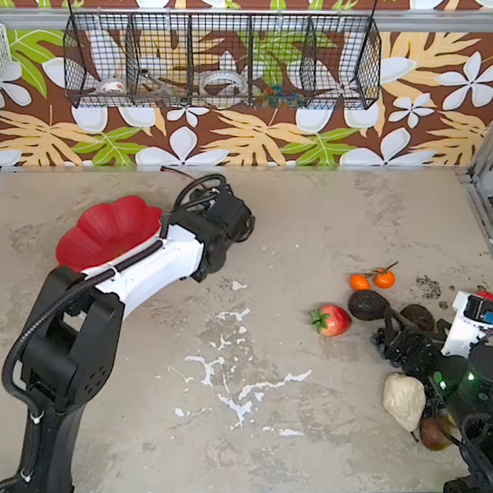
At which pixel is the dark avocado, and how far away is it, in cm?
(367, 305), 94.3 cm
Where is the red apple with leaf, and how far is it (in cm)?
(329, 320), 93.1 cm
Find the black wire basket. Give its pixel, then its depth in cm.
(268, 53), 99.3 cm
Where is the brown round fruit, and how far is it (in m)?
(434, 437), 0.804 m
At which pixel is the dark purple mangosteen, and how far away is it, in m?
(418, 313), 0.932 m
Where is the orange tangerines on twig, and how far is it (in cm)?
(384, 278), 101.2 cm
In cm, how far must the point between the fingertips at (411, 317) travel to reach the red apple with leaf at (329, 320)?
16.4
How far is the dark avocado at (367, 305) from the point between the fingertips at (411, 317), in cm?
14.2
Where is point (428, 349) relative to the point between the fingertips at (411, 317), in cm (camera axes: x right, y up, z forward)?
-2.0, -2.3, -10.8
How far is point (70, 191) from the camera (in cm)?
119.1
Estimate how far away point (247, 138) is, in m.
1.192
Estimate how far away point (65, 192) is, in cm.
119.3
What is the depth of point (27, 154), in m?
1.232
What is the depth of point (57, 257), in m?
1.023
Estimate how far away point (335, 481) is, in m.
0.808
